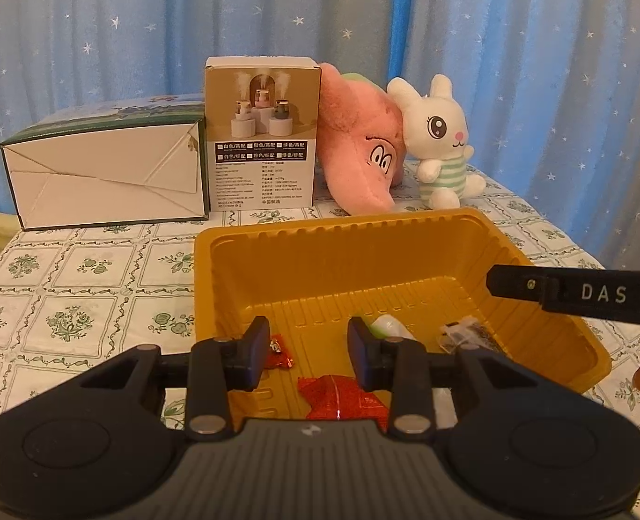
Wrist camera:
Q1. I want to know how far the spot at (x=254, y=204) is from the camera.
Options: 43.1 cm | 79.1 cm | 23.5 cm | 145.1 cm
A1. 43.1 cm

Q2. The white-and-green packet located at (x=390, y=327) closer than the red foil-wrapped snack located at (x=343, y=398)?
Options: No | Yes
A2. No

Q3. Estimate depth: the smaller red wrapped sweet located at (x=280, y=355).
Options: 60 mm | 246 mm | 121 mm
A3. 246 mm

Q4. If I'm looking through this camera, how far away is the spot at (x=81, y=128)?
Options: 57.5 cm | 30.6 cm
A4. 30.6 cm

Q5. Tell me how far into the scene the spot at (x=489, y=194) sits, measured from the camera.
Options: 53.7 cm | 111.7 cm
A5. 53.7 cm

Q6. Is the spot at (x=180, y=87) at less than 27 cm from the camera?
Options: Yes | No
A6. No

